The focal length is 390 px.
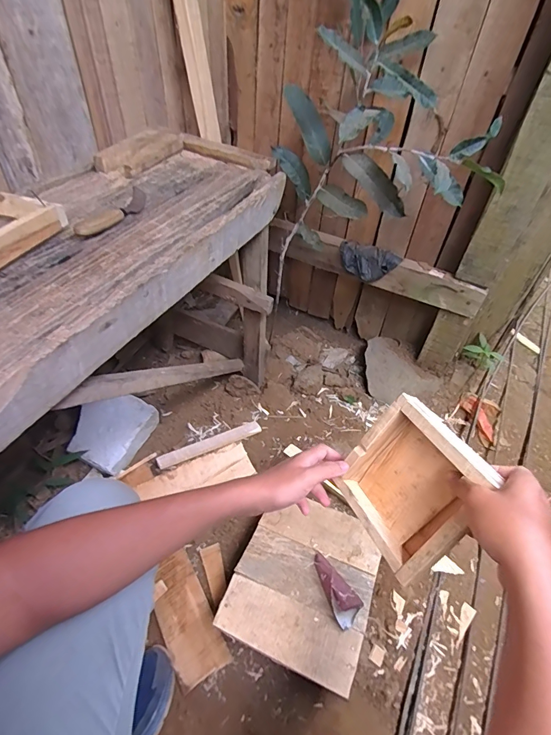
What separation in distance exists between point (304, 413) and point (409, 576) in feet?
2.298

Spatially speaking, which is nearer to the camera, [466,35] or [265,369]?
[466,35]

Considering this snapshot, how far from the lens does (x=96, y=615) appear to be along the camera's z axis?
0.409 metres

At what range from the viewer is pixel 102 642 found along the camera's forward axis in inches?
16.01

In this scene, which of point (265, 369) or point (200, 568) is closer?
point (200, 568)

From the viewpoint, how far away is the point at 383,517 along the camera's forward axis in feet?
1.572

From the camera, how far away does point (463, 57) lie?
0.772 metres

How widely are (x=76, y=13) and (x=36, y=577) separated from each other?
878 mm

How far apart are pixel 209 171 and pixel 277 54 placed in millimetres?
406

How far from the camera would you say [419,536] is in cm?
44.1

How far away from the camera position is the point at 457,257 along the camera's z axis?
1031 millimetres

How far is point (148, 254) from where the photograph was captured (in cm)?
57.1

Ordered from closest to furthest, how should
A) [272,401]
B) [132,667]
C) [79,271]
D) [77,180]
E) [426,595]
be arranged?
[132,667] < [79,271] < [77,180] < [426,595] < [272,401]

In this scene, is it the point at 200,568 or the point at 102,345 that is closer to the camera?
the point at 102,345

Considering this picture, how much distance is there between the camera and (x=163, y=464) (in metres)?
1.011

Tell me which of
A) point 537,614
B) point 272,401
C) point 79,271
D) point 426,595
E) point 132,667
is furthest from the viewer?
point 272,401

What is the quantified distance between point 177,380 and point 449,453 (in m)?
0.560

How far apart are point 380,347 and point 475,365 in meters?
0.298

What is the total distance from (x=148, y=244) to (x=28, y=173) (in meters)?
0.407

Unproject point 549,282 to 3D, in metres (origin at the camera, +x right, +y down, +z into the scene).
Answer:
(1.188, -0.369, 1.677)

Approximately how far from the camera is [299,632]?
0.628 m

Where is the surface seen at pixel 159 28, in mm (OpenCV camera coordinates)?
(-253, -739, 846)

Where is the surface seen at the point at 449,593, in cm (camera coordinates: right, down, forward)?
(36.0, 46.7, 80.0)
